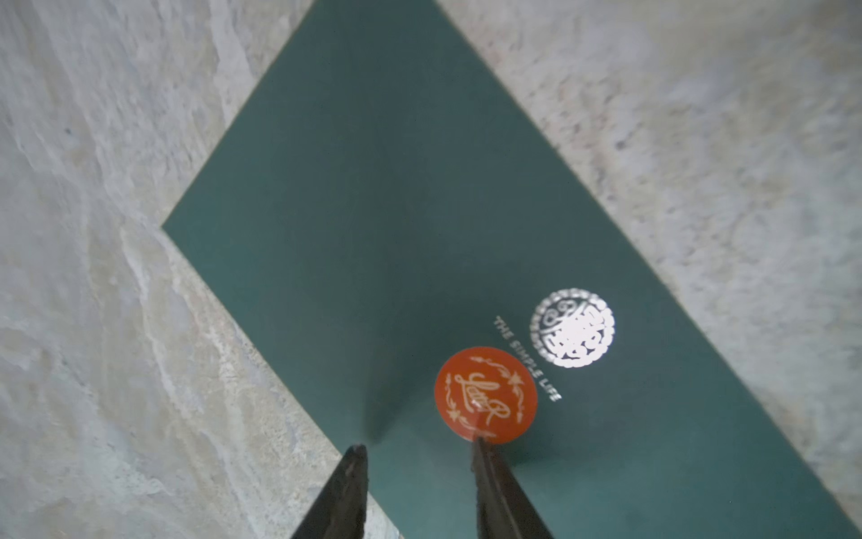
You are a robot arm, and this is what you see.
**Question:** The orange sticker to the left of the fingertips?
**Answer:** No.

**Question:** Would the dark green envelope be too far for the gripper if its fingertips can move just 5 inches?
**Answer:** No.

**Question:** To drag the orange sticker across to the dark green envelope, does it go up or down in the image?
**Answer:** Up.

